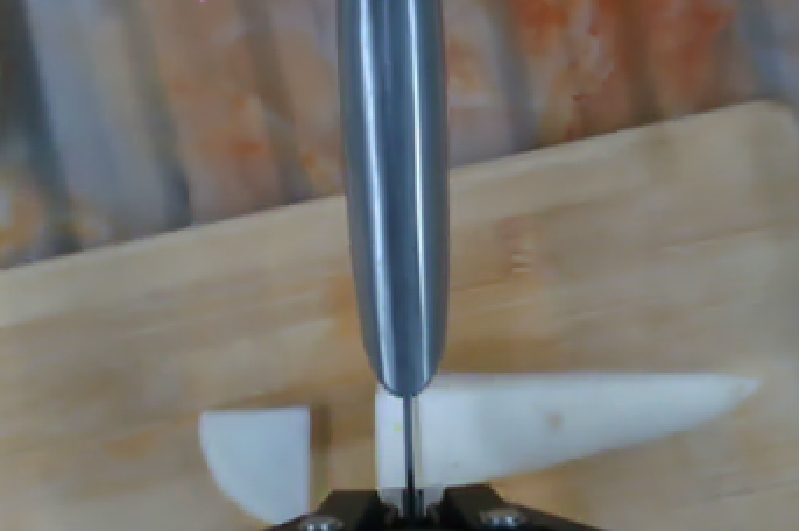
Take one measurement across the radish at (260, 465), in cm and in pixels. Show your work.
True size ≈ 3.0 cm
Edges: (209, 468), (307, 464)
Size in pixels = √((307 − 209)² + (468 − 464)²) = 98 px
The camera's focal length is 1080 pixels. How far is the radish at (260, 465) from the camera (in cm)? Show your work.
Distance = focal length × true size ÷ size in pixels = 1080 × 3.0 ÷ 98 = 33.1 cm
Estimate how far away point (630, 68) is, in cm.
35.9
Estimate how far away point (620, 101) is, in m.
0.359
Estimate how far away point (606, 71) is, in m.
0.359
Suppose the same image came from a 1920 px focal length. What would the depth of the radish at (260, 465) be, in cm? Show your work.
Distance = focal length × true size ÷ size in pixels = 1920 × 3.0 ÷ 98 = 58.8 cm
